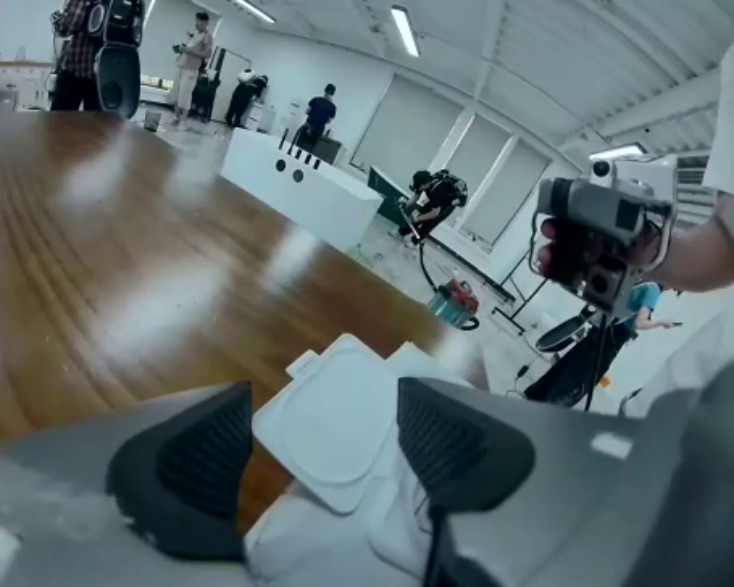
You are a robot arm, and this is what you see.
How far back from the lens is the point at column 386, row 257? Tell me briefly. Answer: That's 2.76 m.
Give me the range from the camera to the point at column 431, row 333. Tell me briefly. Answer: Maybe 0.33 m.
The point at column 513, row 333 nearer to the lens than the point at column 499, row 345? (yes/no) Answer: no
Can you measure the point at column 523, row 292 to the point at column 215, row 154? Tell me briefly. Answer: About 5.07 m, straight-line.
What's the as-the-crow-flies distance from the point at column 513, row 333 to the point at column 502, row 73? Tell me briefly. Answer: Around 3.63 m.
